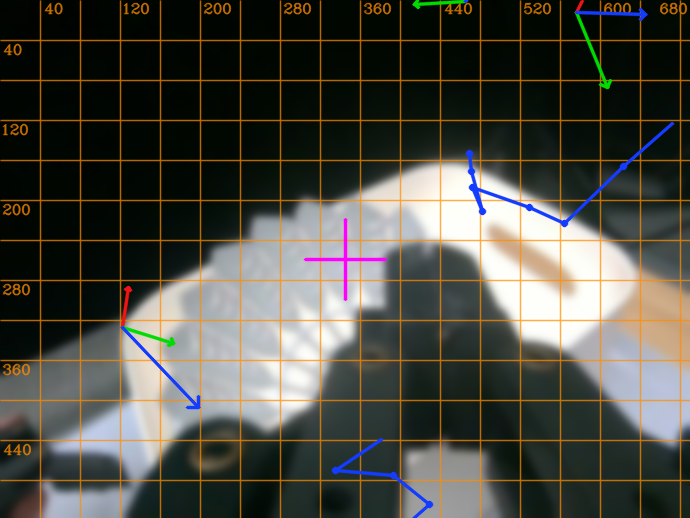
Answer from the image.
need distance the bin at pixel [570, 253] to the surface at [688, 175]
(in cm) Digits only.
139.3
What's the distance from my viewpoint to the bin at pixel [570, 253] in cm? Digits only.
28.2
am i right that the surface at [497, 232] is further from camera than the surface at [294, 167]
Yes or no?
no
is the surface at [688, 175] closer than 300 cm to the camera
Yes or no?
yes
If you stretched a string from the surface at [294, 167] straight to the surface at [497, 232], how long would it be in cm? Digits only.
99.3
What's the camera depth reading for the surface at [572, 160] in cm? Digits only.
140.5
